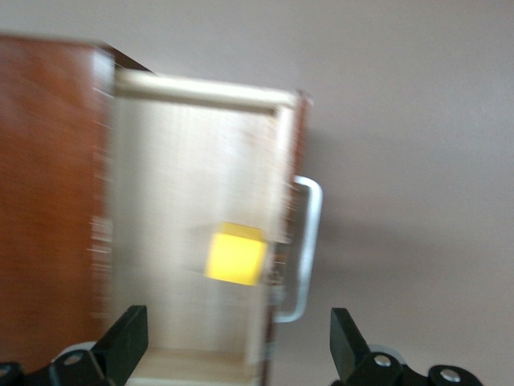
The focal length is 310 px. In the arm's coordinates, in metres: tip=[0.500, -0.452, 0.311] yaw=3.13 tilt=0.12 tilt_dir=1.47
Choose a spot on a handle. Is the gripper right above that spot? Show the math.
Handle: at (309, 242)
Where the gripper would land: (252, 215)
Offset right in the picture ≈ 0.083 m
Offset up in the picture ≈ -0.074 m
Picture right, in the arm's axes = (cos(yaw), sin(yaw)) = (cos(3.13), sin(3.13)) = (-1.000, 0.012)
Picture up, in the arm's axes = (-sin(yaw), cos(yaw)) = (-0.012, -1.000)
Move = offset right · picture right + offset up · picture up = 0.083 · (-1.000, 0.012) + (-0.074) · (-0.012, -1.000) = (-0.082, 0.075) m
Target = tip + move = (0.500, -0.452) + (-0.082, 0.075) = (0.418, -0.377) m
Distance to move = √((-0.082)² + 0.075²) = 0.111 m
Lined up (within 0.02 m)? 0.111 ≥ 0.02, so no
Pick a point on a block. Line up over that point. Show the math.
Block: at (234, 254)
Where the gripper would land: (252, 215)
Offset right in the picture ≈ -0.017 m
Offset up in the picture ≈ -0.027 m
Picture right, in the arm's axes = (cos(yaw), sin(yaw)) = (cos(3.13), sin(3.13)) = (-1.000, 0.012)
Picture up, in the arm's axes = (-sin(yaw), cos(yaw)) = (-0.012, -1.000)
Move = offset right · picture right + offset up · picture up = -0.017 · (-1.000, 0.012) + (-0.027) · (-0.012, -1.000) = (0.017, 0.027) m
Target = tip + move = (0.500, -0.452) + (0.017, 0.027) = (0.517, -0.425) m
Distance to move = √(0.017² + 0.027²) = 0.032 m
Already lined up (within 0.02 m)? 0.032 ≥ 0.02, so no
